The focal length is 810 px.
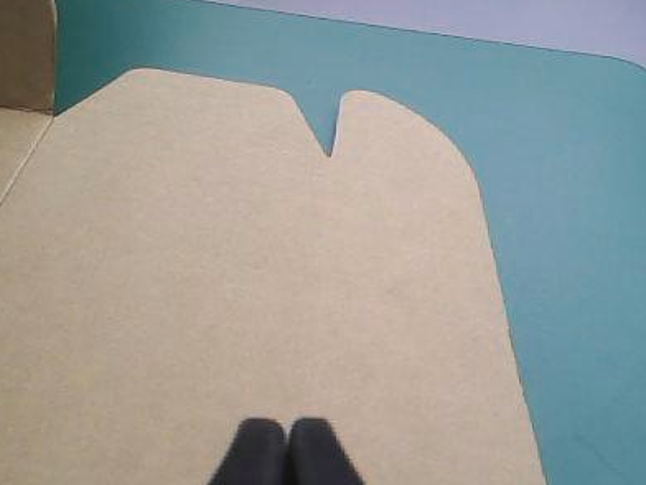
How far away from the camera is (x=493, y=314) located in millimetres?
439

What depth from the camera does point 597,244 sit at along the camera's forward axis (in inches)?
20.11

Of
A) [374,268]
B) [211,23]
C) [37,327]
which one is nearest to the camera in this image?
[37,327]

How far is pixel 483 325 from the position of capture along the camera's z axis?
430mm

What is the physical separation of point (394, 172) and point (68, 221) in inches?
8.42

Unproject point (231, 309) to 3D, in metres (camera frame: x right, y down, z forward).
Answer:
(-0.046, 0.034, 0.405)

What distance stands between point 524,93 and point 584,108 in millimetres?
47

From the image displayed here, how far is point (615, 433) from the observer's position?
38.6cm

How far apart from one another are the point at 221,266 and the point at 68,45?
0.275m

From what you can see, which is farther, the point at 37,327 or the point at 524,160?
the point at 524,160

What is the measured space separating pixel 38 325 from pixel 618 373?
286 mm

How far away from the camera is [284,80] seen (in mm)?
622

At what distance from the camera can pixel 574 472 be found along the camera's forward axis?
1.189 feet

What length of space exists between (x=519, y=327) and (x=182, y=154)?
9.10 inches

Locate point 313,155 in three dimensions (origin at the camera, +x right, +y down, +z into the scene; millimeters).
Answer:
(-6, -57, 538)

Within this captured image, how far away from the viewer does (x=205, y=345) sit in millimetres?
382

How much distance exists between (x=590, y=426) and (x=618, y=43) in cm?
252.9

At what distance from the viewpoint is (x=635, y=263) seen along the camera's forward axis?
1.650ft

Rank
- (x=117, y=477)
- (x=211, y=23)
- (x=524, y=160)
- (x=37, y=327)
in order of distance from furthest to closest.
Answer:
(x=211, y=23) > (x=524, y=160) > (x=37, y=327) > (x=117, y=477)

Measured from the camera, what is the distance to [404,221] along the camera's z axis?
1.626ft

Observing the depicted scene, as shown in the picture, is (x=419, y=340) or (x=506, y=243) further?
(x=506, y=243)

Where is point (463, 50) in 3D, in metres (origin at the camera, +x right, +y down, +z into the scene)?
(0.122, -0.167, 0.722)

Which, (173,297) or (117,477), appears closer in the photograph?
(117,477)
